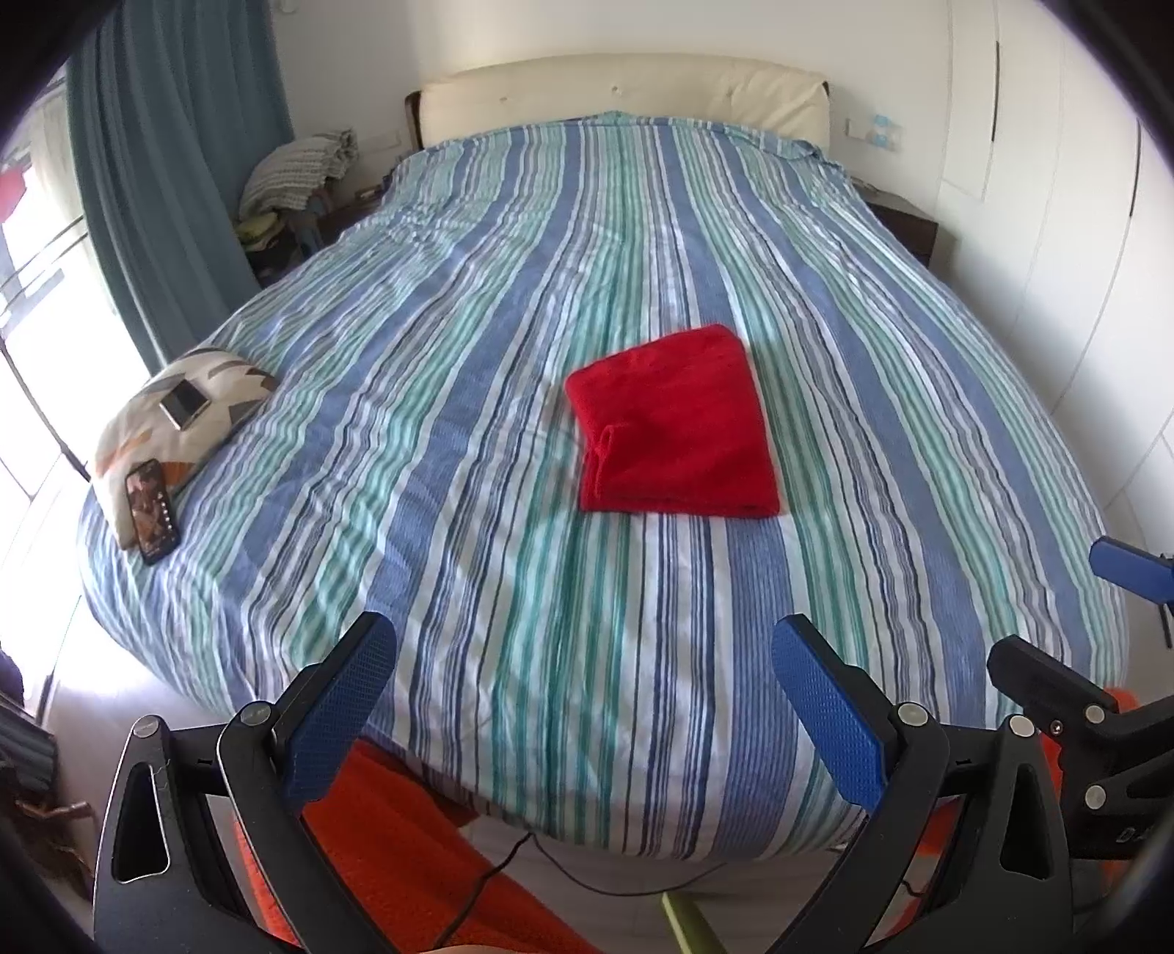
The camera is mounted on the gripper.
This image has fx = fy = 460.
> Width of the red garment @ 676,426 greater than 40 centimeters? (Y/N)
N
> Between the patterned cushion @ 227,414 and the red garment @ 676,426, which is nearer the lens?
red garment
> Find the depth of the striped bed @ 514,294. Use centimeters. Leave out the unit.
71.0
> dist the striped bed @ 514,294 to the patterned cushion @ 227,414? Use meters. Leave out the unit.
0.516
